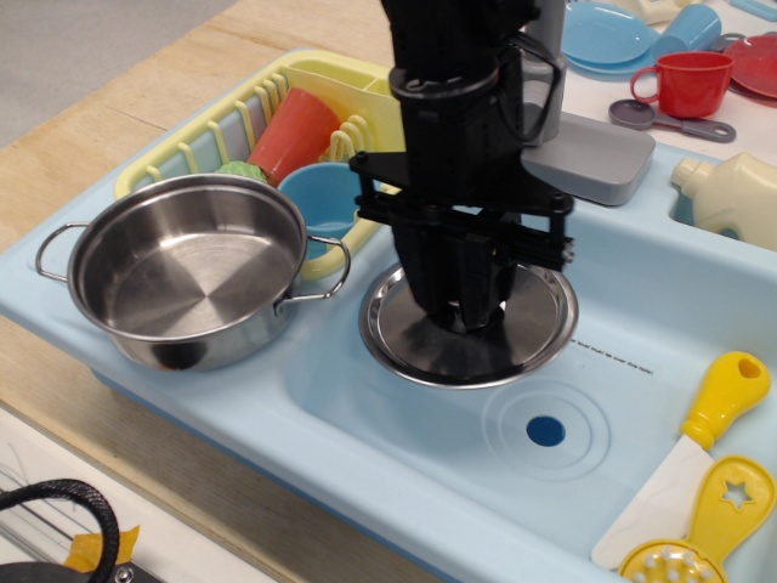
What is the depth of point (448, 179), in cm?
28.1
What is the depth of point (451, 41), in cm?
24.6
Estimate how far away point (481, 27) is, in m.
0.25
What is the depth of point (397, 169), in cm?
30.6
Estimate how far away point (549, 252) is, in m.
0.28
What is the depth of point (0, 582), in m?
0.26
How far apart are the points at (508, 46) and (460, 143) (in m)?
0.04
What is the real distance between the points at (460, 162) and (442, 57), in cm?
3.9
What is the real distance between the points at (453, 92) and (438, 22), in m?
0.02
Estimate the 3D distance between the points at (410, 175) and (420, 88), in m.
0.04
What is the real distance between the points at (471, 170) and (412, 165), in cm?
2.5
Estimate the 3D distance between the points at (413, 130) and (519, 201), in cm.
4.8
